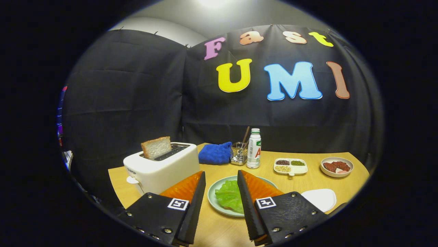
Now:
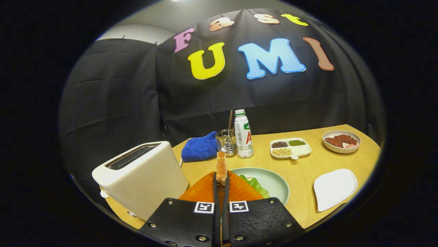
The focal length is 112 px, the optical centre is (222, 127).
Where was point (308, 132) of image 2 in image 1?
[311, 156]
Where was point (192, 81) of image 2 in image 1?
[217, 91]
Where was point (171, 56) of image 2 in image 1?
[200, 62]
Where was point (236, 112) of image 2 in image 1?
[252, 130]
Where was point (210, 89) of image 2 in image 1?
[233, 102]
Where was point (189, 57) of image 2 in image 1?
[217, 68]
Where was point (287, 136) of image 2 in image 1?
[292, 156]
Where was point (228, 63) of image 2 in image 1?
[253, 80]
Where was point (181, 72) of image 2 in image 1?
[208, 81]
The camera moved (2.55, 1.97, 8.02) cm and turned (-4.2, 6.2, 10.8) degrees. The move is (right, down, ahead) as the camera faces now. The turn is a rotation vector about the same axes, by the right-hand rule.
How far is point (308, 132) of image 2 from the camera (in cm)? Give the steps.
Same point in image 1: (311, 156)
Lens distortion: too large to triangulate
Depth by eye ≈ 46.5 cm
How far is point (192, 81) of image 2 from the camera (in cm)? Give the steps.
Same point in image 1: (217, 91)
Lens distortion: too large to triangulate
Depth by eye ≈ 71.3 cm
